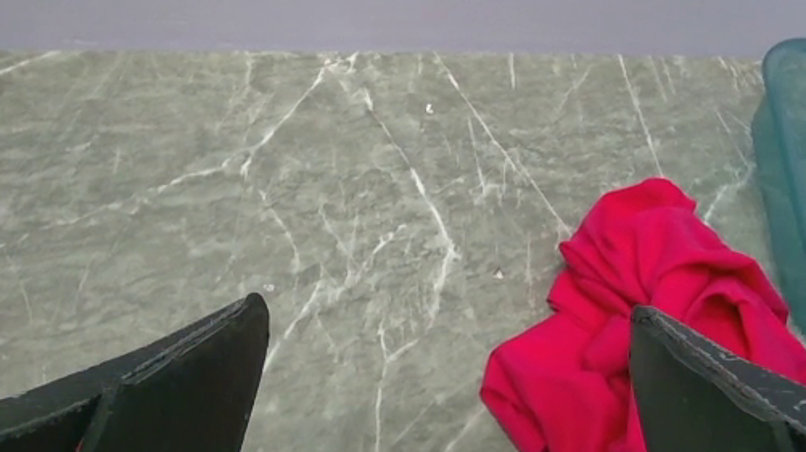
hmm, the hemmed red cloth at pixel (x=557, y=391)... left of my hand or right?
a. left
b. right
b
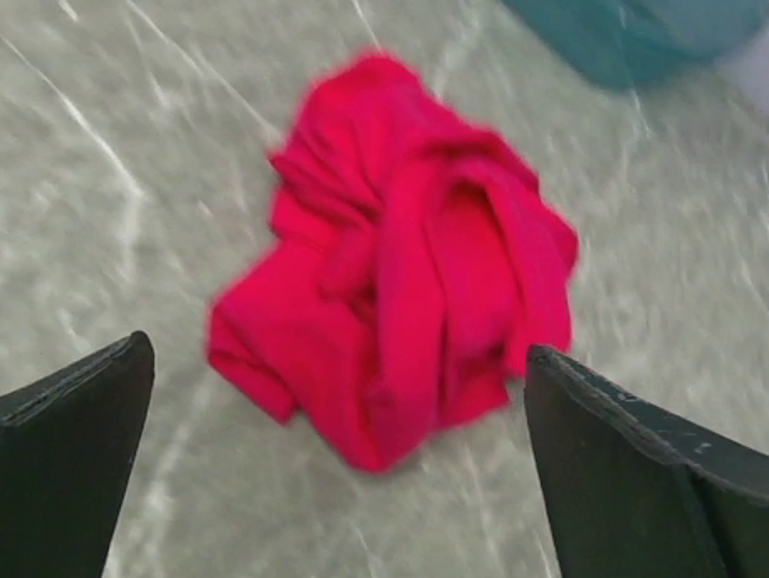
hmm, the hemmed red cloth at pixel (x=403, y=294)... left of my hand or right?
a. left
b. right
b
